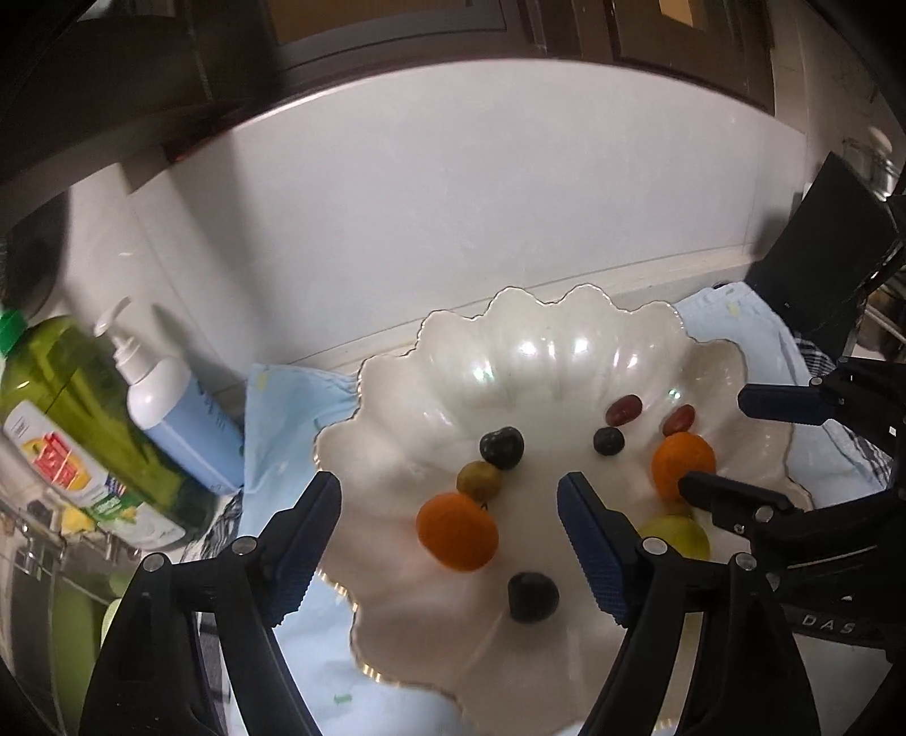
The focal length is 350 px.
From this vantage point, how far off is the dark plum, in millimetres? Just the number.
215
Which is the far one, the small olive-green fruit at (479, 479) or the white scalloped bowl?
white scalloped bowl
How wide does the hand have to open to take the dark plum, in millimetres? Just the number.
28
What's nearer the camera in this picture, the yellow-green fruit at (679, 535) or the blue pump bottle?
yellow-green fruit
